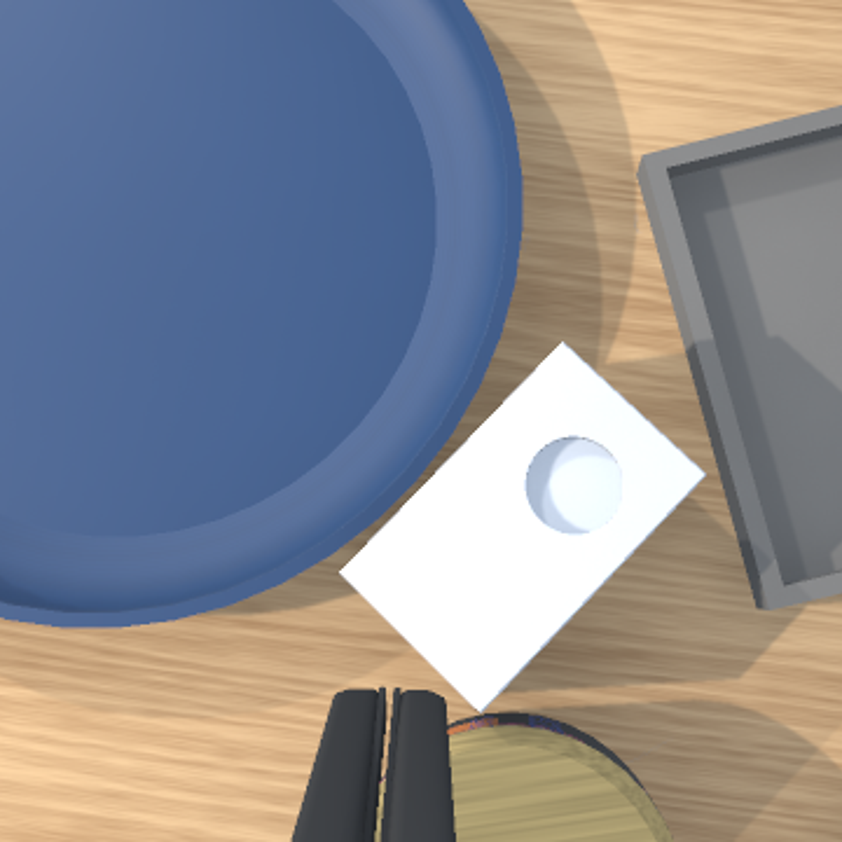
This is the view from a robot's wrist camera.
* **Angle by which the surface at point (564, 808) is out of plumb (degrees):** 90°
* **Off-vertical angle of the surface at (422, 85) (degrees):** 67°
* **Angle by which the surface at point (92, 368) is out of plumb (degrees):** 90°
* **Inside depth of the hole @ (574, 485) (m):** 0.004m
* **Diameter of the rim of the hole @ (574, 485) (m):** 0.024m
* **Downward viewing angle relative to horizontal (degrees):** 81°
